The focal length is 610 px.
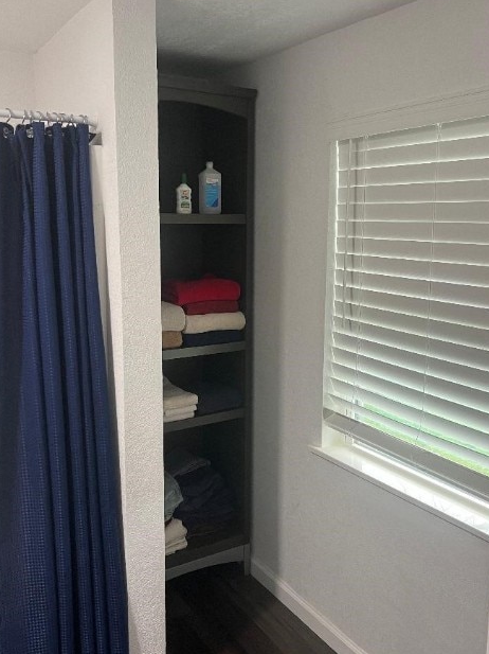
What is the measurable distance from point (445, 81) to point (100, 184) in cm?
107

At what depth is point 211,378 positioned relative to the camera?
2.87 meters

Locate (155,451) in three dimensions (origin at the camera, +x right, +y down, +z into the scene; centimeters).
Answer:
(-29, 40, 197)

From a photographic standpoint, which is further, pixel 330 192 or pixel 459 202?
pixel 330 192

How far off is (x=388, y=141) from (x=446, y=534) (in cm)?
126

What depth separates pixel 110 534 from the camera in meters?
1.90

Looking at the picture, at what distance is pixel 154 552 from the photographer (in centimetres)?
202

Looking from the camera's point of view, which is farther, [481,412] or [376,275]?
[376,275]

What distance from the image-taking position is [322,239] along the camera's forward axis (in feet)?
7.48

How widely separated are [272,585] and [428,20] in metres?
2.29

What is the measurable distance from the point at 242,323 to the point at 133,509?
2.99 ft

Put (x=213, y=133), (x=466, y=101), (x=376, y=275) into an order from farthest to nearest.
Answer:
(x=213, y=133) → (x=376, y=275) → (x=466, y=101)

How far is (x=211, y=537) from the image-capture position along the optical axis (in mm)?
2661

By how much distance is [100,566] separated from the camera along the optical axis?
6.21 ft

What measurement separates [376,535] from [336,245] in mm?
1047

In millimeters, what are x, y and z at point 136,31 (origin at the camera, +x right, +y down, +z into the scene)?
(-311, -847, 1731)

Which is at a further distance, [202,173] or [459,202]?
[202,173]

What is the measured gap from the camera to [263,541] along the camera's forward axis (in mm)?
2792

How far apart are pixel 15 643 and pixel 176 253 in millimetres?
1668

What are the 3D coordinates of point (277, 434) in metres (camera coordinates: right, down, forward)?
(0.14, 0.46, 2.63)

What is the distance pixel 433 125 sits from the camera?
1.84 m

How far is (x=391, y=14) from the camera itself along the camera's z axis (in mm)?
1908

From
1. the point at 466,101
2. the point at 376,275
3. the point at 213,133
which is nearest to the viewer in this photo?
the point at 466,101
